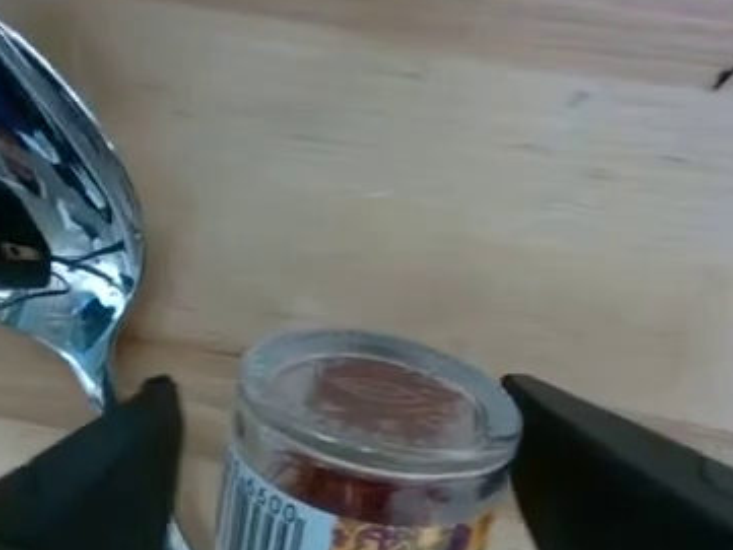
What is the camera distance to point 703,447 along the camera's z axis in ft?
0.40

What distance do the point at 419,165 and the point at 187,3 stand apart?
0.147 feet

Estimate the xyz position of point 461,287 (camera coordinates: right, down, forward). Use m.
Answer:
(0.016, 0.002, 0.115)

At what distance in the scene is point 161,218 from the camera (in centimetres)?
11.2

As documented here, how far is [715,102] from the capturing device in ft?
0.35

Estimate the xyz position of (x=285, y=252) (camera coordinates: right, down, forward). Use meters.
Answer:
(-0.014, -0.004, 0.114)

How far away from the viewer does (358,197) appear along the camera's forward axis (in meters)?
0.11

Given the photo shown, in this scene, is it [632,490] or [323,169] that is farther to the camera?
[323,169]

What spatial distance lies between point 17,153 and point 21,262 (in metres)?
0.02

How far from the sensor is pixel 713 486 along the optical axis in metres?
0.07

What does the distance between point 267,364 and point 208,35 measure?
0.175 feet

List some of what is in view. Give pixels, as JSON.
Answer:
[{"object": "small glass spice jar", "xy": [362, 471]}]

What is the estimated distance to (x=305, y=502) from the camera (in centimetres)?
8.1

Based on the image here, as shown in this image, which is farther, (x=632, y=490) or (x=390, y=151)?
(x=390, y=151)

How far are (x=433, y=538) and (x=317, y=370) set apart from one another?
2.7cm

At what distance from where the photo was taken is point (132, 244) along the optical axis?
10.5 centimetres

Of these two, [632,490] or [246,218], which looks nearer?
[632,490]

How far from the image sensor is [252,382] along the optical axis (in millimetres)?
88
